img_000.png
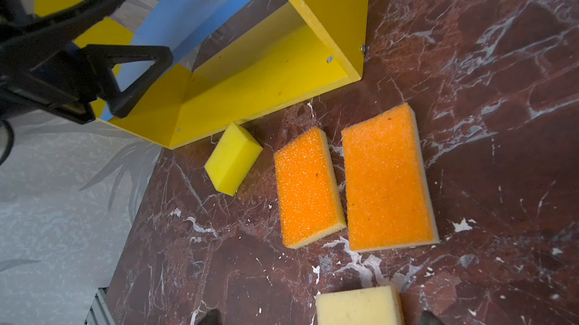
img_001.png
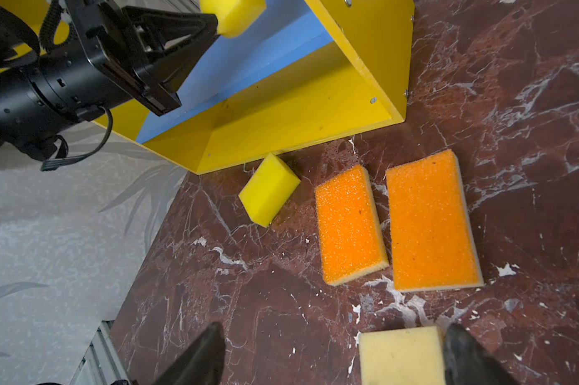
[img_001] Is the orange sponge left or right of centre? right
